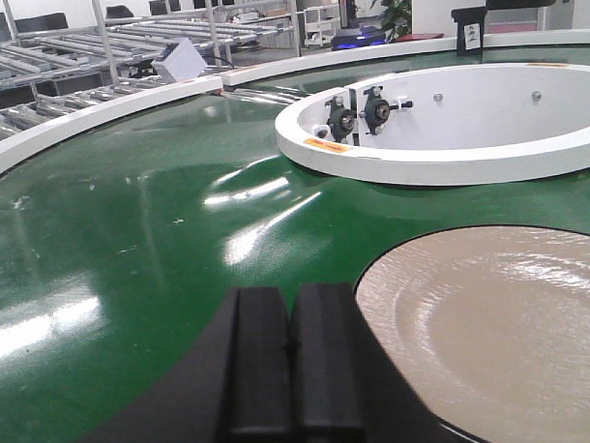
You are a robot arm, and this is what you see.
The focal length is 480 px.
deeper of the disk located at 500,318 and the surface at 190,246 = surface at 190,246
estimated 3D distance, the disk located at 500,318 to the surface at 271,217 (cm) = 29
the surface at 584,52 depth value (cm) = 125
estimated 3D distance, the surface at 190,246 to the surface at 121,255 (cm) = 7
